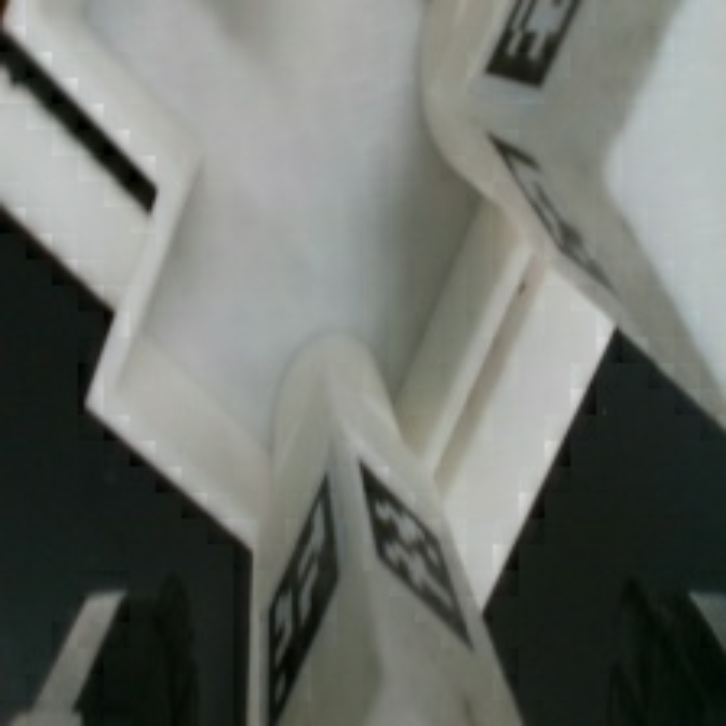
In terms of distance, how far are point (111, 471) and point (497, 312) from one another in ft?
0.34

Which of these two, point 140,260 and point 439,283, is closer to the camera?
point 140,260

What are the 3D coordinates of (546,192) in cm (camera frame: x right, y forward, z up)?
(2.7, 7.6, 1.4)

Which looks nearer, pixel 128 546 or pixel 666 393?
pixel 128 546

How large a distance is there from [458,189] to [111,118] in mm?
85

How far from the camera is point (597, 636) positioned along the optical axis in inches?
7.08

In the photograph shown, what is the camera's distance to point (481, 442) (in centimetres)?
12.5

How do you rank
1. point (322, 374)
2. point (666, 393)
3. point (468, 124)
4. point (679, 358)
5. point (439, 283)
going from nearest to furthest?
point (679, 358) → point (468, 124) → point (322, 374) → point (439, 283) → point (666, 393)

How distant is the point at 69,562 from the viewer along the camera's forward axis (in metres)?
0.14

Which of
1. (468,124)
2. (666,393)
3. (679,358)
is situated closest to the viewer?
(679,358)

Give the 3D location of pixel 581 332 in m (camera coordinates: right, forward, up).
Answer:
(0.051, 0.122, 0.003)

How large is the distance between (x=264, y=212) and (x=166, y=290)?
2.7cm

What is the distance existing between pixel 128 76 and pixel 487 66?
8.0 centimetres

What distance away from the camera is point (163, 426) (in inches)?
4.62

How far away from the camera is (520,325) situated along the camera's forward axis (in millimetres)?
121

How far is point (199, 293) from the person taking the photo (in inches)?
5.25

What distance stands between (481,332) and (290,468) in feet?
0.16

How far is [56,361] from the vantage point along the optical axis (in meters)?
0.13

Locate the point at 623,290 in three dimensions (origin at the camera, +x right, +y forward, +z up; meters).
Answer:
(0.035, 0.070, 0.005)

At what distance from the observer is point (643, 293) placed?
6.3cm

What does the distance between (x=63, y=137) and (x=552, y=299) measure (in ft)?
0.36

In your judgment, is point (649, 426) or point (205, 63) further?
point (649, 426)

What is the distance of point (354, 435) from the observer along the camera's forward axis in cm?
10.1
